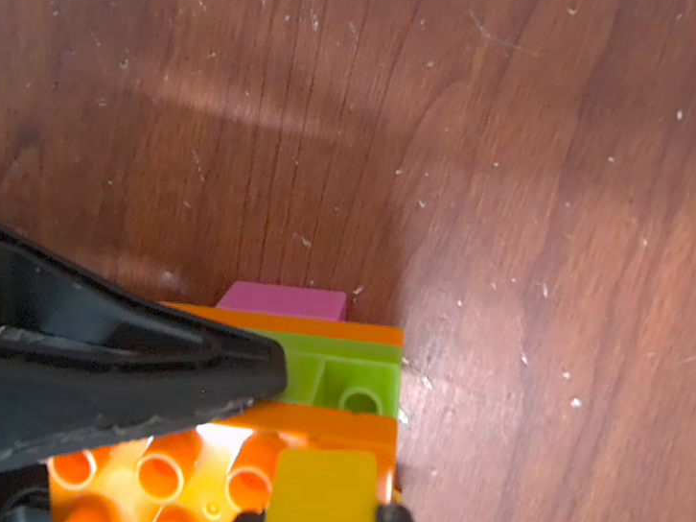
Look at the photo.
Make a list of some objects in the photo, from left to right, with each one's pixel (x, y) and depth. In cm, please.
- pink toy brick: [312, 304], 16.6 cm
- green toy brick: [359, 377], 13.7 cm

